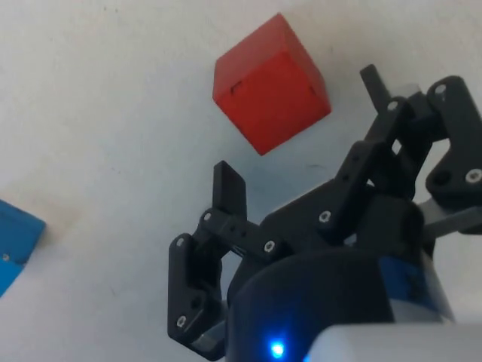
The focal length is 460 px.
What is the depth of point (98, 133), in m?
0.33
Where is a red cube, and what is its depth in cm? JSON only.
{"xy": [269, 82], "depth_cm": 24.5}
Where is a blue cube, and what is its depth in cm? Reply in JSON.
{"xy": [16, 241], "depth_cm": 35.1}
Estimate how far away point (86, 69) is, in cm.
29.5
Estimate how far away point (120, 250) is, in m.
0.40
